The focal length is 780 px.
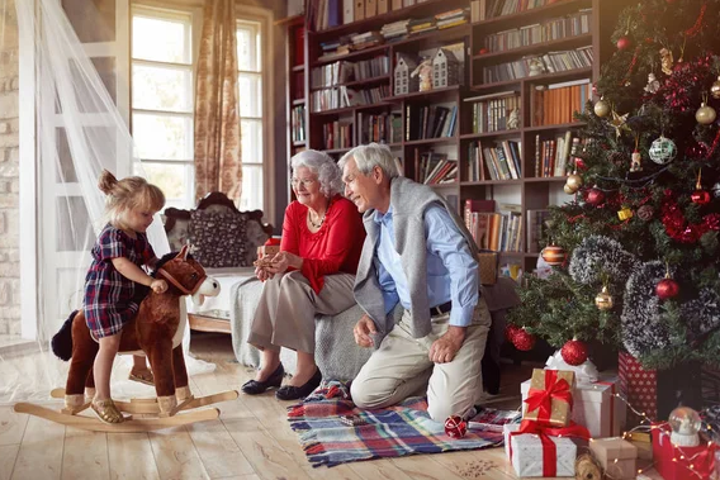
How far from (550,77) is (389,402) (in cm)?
260

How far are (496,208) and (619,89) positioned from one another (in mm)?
2585

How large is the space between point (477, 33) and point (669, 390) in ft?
10.3

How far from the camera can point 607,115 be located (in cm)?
278

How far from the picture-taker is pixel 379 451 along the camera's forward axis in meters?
2.43

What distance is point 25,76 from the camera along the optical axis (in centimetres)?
322

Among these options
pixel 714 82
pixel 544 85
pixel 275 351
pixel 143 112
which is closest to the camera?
pixel 714 82

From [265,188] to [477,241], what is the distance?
2299 millimetres

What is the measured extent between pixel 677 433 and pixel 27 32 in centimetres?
284

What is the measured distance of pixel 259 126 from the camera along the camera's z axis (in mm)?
6764

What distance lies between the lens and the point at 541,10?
4.73 m

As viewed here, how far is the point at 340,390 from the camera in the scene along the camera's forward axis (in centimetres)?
311

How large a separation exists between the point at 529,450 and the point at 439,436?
0.45 metres

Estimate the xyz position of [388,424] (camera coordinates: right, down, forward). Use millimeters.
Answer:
(101, 655, 2755)

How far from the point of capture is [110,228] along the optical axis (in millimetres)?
2735

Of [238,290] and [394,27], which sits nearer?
[238,290]

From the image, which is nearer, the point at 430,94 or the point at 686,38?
the point at 686,38

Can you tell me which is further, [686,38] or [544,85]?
[544,85]

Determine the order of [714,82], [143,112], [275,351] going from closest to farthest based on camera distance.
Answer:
[714,82] < [275,351] < [143,112]

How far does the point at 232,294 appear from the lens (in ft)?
12.7

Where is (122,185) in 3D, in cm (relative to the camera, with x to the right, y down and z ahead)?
(-84, -19, 274)

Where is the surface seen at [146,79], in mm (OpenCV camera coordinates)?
(-1710, -1289, 6232)

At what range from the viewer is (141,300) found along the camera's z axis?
2.81 m
